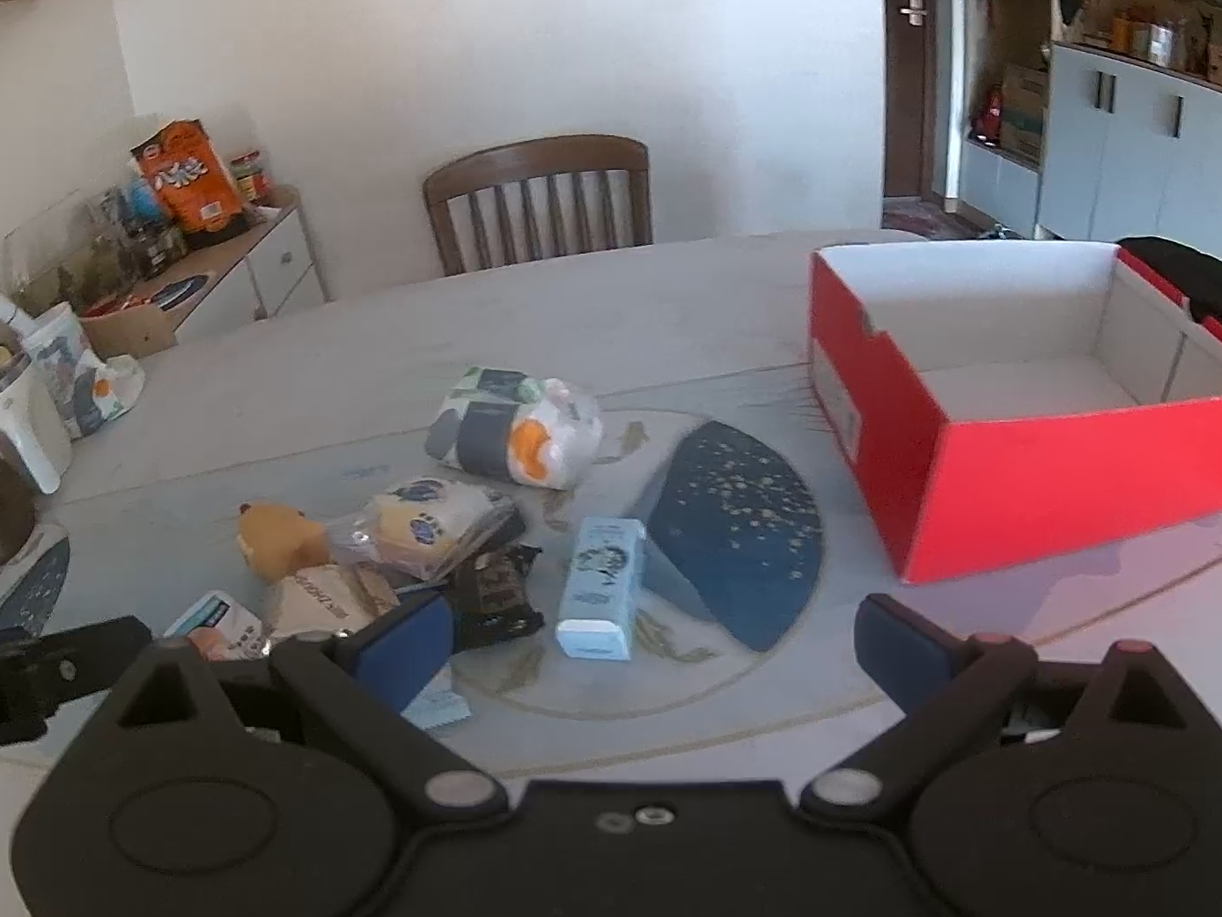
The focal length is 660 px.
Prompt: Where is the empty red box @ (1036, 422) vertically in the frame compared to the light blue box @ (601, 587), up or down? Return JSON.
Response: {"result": "up"}

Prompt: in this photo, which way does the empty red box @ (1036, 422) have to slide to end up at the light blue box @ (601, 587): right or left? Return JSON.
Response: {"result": "left"}

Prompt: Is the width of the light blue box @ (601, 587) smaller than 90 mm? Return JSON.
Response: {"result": true}

